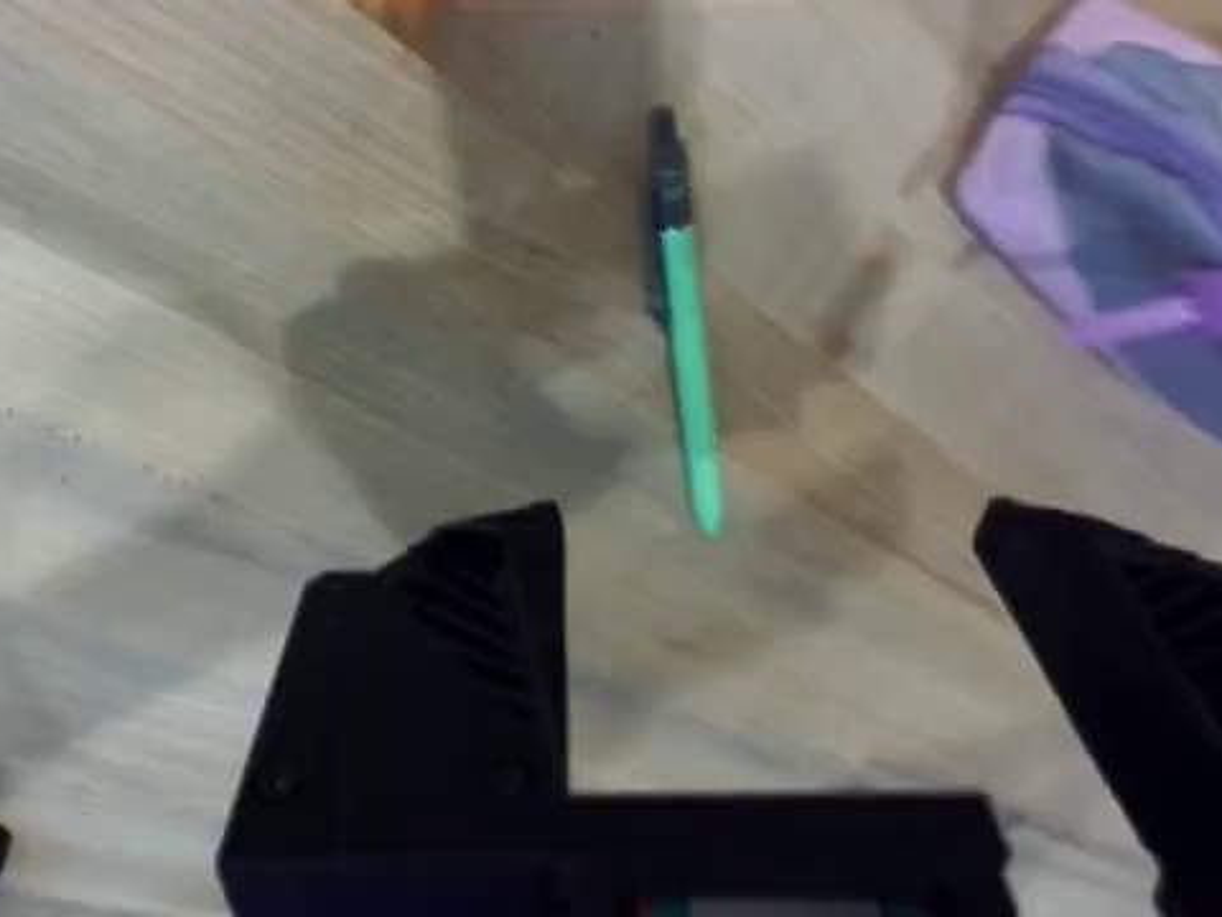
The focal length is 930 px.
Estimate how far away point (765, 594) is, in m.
0.361
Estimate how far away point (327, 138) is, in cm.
23.9
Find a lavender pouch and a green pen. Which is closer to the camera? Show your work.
Lavender pouch: at (1172, 194), depth: about 23.7 cm
Green pen: at (675, 284), depth: about 27.6 cm
Comparison: 23.7 < 27.6
Closer: lavender pouch
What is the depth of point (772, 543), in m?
0.349
